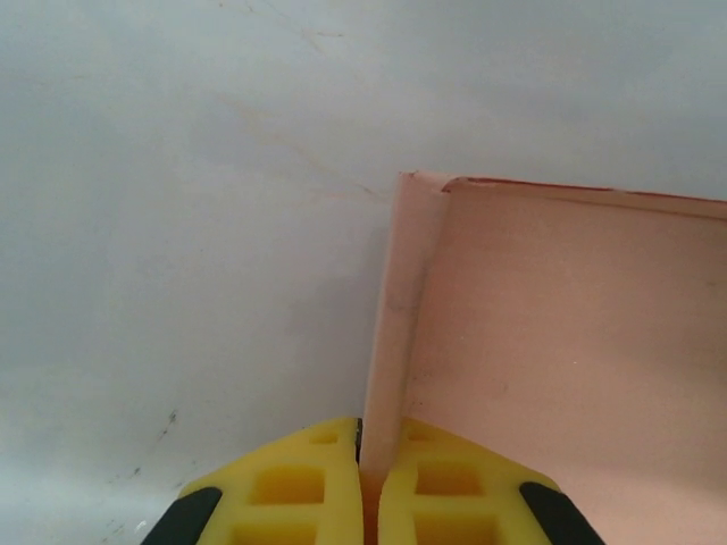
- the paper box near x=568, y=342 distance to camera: 0.118 meters
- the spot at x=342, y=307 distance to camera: 0.123 meters
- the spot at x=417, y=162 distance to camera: 0.128 meters
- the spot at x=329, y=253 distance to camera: 0.124 meters
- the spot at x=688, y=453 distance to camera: 0.118 meters
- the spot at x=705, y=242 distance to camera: 0.122 meters
